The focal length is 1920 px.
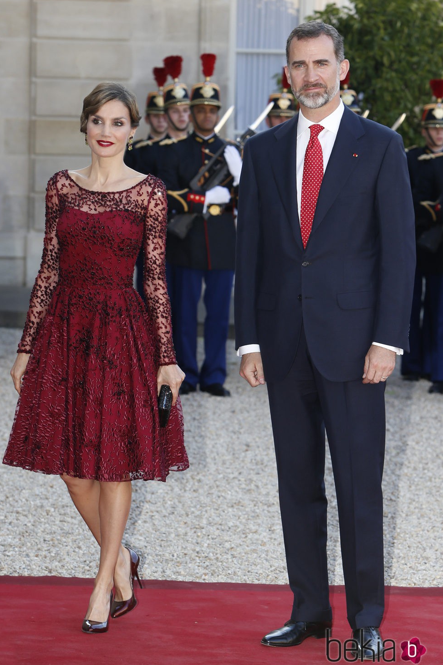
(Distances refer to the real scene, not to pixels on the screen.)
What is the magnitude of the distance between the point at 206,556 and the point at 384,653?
219 cm

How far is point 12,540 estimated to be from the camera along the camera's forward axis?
8239mm

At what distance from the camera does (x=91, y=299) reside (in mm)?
6267

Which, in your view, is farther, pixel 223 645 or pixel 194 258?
pixel 194 258

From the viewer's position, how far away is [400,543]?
330 inches

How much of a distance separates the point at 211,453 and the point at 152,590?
4.17m

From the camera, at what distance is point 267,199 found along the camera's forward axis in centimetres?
597

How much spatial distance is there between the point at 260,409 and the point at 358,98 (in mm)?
4504

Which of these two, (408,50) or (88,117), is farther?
(408,50)

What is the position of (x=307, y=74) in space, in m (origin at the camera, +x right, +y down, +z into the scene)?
(0.25, -0.76, 5.64)

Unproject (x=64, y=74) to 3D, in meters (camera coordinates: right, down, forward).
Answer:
(-1.76, -2.90, 21.49)

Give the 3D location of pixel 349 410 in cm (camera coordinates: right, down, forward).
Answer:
(38, 24, 576)

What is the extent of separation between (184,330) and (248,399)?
27.0 inches

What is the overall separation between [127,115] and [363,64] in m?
11.3

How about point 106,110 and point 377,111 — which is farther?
point 377,111

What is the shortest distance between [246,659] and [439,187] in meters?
9.07

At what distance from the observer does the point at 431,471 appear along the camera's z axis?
35.2 feet

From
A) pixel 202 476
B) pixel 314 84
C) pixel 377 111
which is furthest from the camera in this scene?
pixel 377 111

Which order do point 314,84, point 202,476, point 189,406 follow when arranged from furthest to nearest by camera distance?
point 189,406 → point 202,476 → point 314,84

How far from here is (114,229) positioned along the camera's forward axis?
622 centimetres

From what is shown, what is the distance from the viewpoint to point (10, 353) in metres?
16.9

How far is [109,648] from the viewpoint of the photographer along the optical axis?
5.89 meters

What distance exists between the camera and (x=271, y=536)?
27.6 feet
